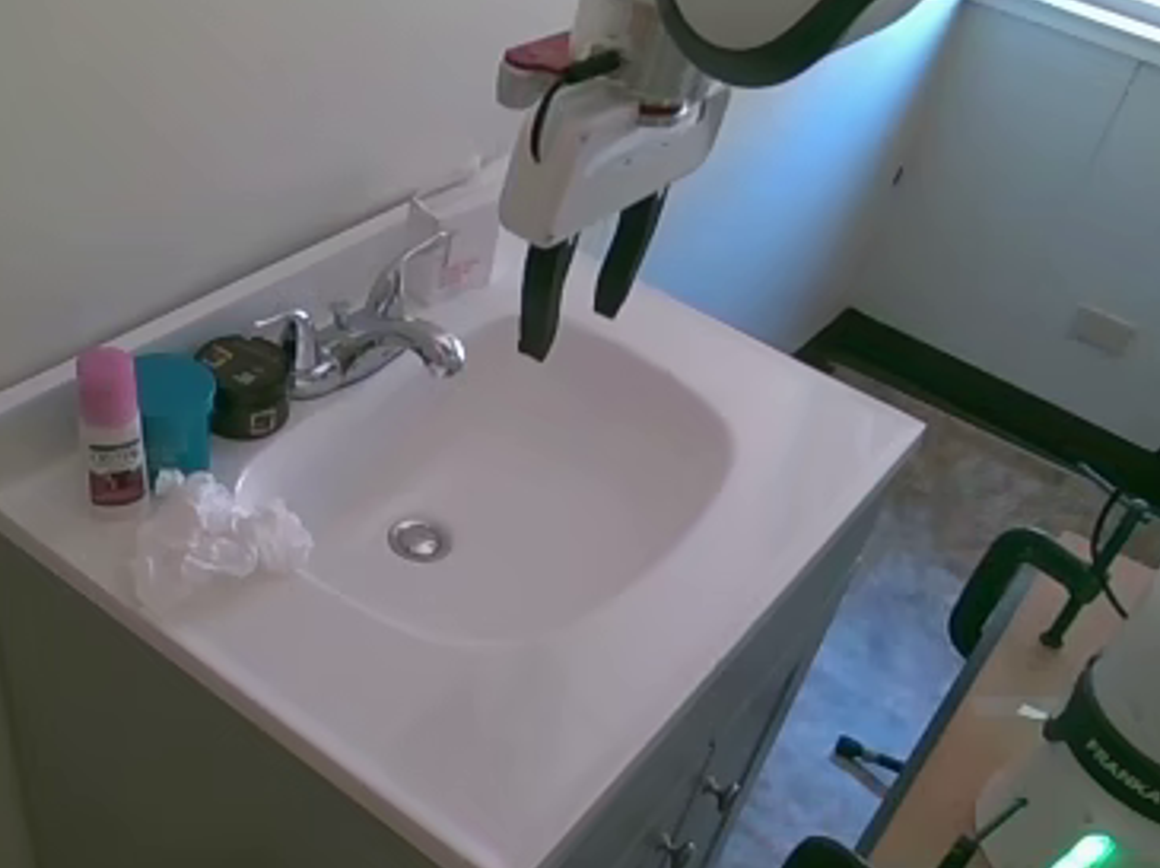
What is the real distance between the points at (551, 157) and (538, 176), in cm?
1.3
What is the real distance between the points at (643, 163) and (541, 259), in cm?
8.3
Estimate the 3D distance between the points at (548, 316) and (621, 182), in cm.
9.0
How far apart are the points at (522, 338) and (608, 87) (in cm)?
16.6
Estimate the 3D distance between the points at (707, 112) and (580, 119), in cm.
15.8
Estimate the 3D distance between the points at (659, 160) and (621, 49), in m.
0.10
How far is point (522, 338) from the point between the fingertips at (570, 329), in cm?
4.9
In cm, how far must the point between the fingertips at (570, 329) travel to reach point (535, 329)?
5.4
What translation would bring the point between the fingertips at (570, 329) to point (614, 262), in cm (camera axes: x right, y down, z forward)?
3.0, -4.5, 0.4
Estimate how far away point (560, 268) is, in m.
0.74
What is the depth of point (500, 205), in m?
0.69
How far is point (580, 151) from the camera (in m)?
0.67
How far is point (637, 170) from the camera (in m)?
0.74
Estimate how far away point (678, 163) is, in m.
0.78
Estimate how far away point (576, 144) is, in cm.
66.2
